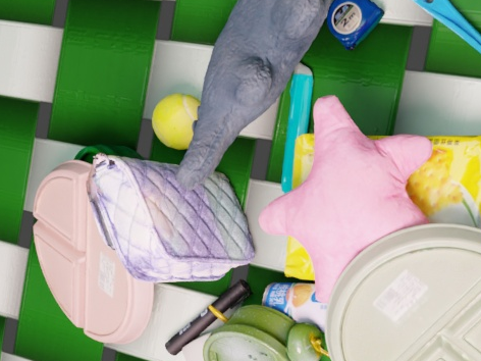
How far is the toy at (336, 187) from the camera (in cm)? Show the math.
Edges: (404, 134), (322, 302)
Real span ≈ 18.4 cm
Apparent span = √((404 − 322)² + (302 − 134)²) = 187 px
Focal length ≈ 940 px
Depth = focal length × real span / apparent span = 940 × 18.4 / 187 = 92.5 cm
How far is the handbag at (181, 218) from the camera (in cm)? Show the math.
Edges: (95, 219), (247, 219)
Real span ≈ 16.5 cm
Apparent span = 247 − 95 = 152 px
Depth = focal length × real span / apparent span = 940 × 16.5 / 152 = 102.0 cm
